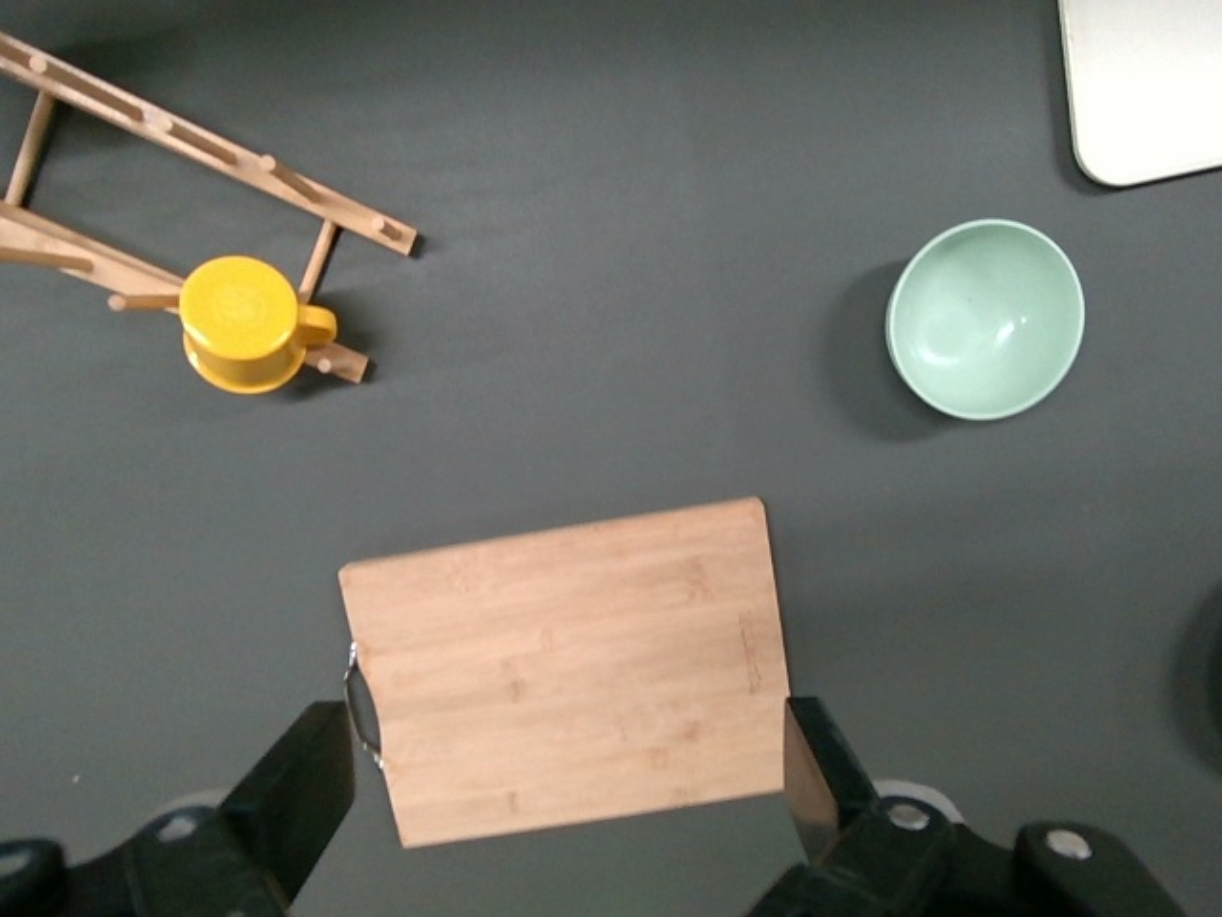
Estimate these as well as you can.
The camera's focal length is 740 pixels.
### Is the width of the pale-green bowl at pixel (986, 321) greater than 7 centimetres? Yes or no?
yes

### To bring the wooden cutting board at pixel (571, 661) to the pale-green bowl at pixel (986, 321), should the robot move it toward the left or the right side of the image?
right

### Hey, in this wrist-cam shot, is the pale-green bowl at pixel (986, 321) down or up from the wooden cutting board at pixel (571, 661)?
up

